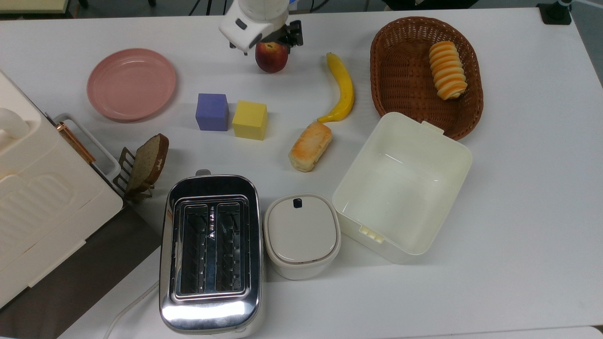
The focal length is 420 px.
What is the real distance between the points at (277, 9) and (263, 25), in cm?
3.8
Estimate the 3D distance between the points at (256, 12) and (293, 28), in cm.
15.2
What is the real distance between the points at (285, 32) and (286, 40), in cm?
3.4
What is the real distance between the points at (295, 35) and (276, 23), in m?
0.114
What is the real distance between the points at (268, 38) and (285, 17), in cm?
6.7
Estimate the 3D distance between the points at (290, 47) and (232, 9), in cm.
21.0
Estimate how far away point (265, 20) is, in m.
0.706
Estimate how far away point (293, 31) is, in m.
0.834
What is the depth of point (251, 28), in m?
0.713
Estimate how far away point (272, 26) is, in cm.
72.5
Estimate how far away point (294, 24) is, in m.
0.827
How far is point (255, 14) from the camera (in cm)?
69.5
